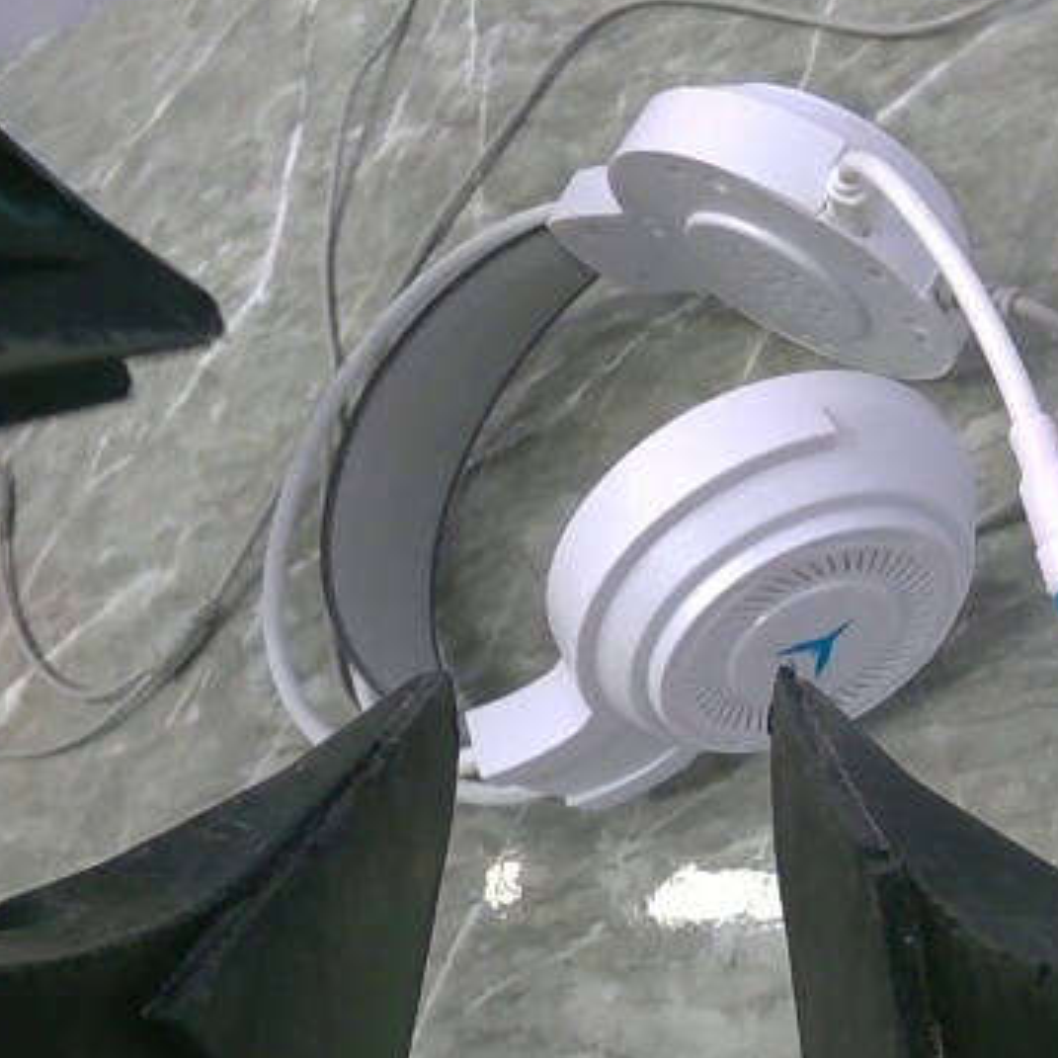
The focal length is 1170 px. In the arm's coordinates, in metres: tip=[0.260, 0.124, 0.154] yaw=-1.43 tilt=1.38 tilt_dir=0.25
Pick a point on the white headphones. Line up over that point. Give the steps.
White headphones: at (780, 526)
Where the gripper would land: (949, 904)
Gap right in the image ≈ 0.001 m
Gap up in the image ≈ 0.055 m
Image right, in the arm's axes = (cos(yaw), sin(yaw)) = (cos(-1.43), sin(-1.43)) = (0.140, -0.990)
Image up, in the arm's axes = (-sin(yaw), cos(yaw)) = (0.990, 0.140)
Move = gap right * image right + gap up * image up = 0.001 * (0.140, -0.990) + 0.055 * (0.990, 0.140) = (0.055, 0.007) m
Goal = tip + move = (0.260, 0.124) + (0.055, 0.007) = (0.315, 0.131) m
Distance to move = sqrt(0.055^2 + 0.007^2) = 0.055 m
Lined up already (within 0.02 m)? 0.055 >= 0.02, so no
